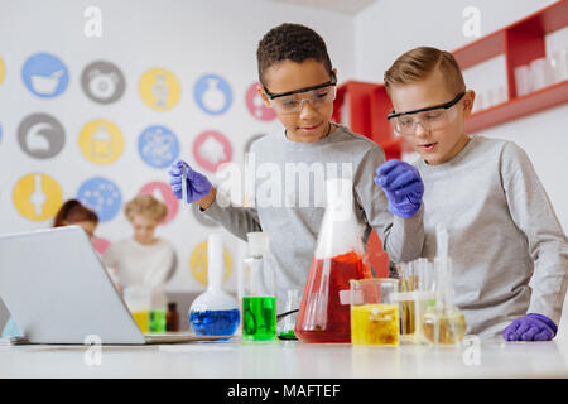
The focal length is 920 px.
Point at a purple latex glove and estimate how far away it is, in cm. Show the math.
Pixel: (400, 187)
Edge pixels: (389, 160), (413, 215)
Size in the image = sqrt((413 - 389)**2 + (215 - 160)**2) = 60 px
Physical size ~ 10.4 cm
Distance from the camera = focal length * physical size / size in the image = 920 * 10.4 / 60 = 159.5 cm
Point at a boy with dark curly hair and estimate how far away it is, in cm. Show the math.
Pixel: (308, 160)
Edge pixels: (265, 34), (394, 261)
Size in the image = sqrt((394 - 265)**2 + (261 - 34)**2) = 261 px
Physical size ~ 55.0 cm
Distance from the camera = focal length * physical size / size in the image = 920 * 55.0 / 261 = 193.9 cm
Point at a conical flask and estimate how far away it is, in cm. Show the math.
Pixel: (333, 269)
Edge pixels: (321, 341), (347, 179)
Size in the image = sqrt((347 - 321)**2 + (341 - 179)**2) = 164 px
Physical size ~ 27.5 cm
Distance from the camera = focal length * physical size / size in the image = 920 * 27.5 / 164 = 154.3 cm
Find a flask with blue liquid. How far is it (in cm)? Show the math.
Pixel: (215, 298)
Edge pixels: (213, 335), (215, 234)
Size in the image = sqrt((215 - 213)**2 + (335 - 234)**2) = 101 px
Physical size ~ 18.8 cm
Distance from the camera = focal length * physical size / size in the image = 920 * 18.8 / 101 = 171.2 cm
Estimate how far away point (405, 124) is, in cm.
194.7
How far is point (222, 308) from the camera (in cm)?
172.1
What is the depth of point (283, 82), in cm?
187.3
